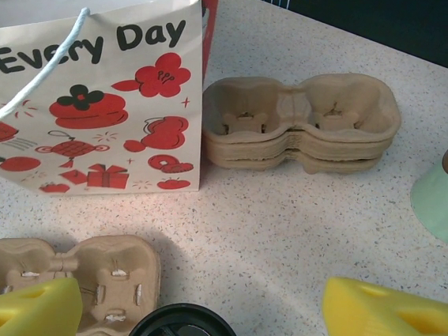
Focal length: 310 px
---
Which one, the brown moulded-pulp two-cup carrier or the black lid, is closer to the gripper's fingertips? the black lid
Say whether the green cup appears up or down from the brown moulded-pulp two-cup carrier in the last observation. down
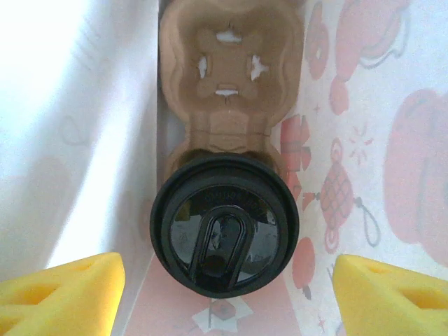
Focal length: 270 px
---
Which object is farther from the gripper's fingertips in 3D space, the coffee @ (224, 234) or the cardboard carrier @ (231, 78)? the cardboard carrier
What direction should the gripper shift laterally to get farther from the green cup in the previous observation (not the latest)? left
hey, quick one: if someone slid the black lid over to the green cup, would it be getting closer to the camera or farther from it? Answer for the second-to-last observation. farther
